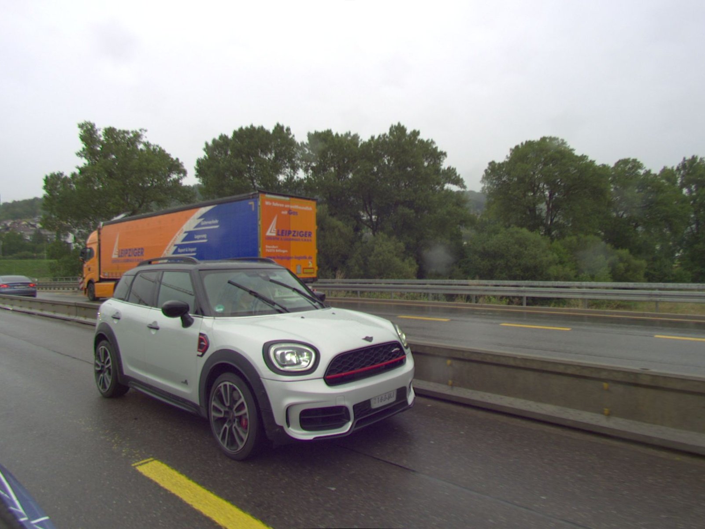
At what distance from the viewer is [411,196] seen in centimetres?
7026

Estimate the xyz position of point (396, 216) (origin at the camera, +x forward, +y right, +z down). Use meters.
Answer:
(72.48, 7.23, -7.67)

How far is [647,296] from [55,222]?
246ft

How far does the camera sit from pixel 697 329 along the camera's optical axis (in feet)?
40.7

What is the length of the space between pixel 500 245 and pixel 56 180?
68188 mm

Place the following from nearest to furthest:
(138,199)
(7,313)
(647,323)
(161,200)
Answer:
(647,323) → (7,313) → (161,200) → (138,199)

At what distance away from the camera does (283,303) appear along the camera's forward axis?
534 cm

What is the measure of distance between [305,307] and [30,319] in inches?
577

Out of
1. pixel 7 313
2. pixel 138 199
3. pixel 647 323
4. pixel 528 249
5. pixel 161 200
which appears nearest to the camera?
pixel 647 323

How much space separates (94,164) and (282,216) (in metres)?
61.3

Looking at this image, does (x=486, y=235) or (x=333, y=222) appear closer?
(x=333, y=222)

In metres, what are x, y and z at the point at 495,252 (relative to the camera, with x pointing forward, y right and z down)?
(71.82, 23.32, -1.84)

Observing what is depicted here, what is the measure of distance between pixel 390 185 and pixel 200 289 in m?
66.5

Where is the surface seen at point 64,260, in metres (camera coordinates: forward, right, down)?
(67.05, -43.94, -0.60)

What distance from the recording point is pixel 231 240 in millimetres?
14957

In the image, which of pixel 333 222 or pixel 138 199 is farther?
pixel 138 199

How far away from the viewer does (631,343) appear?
13.4 m

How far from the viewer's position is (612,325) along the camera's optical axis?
13.8 metres

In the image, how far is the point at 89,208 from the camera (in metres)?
65.5

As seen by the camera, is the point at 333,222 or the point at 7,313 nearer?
the point at 333,222

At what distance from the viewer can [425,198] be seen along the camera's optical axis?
70.7 meters

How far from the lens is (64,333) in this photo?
11032mm

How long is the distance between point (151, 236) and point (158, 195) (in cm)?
5109
